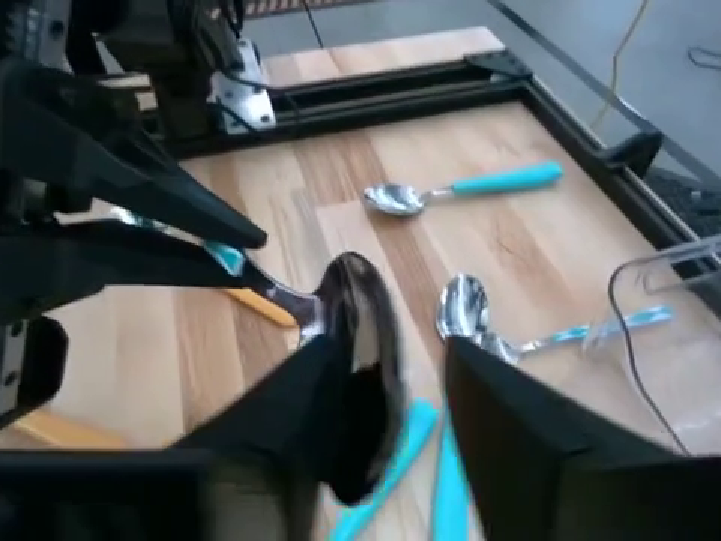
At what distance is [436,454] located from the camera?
0.308 metres

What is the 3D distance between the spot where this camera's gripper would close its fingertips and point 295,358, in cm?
2.7

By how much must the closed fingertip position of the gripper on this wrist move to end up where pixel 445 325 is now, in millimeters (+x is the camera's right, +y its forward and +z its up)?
(55, 248, -21)

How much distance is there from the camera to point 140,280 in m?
0.147

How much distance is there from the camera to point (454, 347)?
0.099 m

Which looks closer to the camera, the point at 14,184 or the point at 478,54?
the point at 14,184

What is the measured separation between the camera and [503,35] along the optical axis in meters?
2.483

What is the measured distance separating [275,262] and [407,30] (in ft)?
7.988

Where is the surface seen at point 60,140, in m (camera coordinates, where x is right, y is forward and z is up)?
(-0.082, 0.129, 0.036)

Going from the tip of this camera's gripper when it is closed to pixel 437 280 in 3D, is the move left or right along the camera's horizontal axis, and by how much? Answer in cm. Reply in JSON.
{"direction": "right", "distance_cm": 5.5}

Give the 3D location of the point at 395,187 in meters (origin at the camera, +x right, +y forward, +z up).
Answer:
(0.032, 0.453, 0.077)

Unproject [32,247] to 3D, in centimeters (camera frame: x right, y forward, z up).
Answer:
(-9.6, 13.7, 0.7)

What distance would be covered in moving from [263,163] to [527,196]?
0.259m

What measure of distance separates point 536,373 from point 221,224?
27.5 centimetres

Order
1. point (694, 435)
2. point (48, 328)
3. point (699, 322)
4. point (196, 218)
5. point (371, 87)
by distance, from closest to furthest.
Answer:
point (196, 218), point (48, 328), point (694, 435), point (699, 322), point (371, 87)

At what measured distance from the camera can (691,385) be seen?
1.119 feet

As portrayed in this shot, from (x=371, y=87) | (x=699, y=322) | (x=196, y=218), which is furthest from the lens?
(x=371, y=87)

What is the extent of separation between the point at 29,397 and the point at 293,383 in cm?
15.1

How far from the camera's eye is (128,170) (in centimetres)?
13.5

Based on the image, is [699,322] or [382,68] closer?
[699,322]

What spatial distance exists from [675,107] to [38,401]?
8.206ft

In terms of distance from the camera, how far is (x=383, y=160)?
1.616ft

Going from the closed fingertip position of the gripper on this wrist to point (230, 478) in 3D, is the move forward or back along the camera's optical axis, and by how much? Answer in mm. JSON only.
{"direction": "back", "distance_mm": 67}

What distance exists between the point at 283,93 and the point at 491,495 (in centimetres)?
51.6

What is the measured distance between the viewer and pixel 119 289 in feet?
1.261

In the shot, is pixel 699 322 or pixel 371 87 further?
pixel 371 87

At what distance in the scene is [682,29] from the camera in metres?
2.518
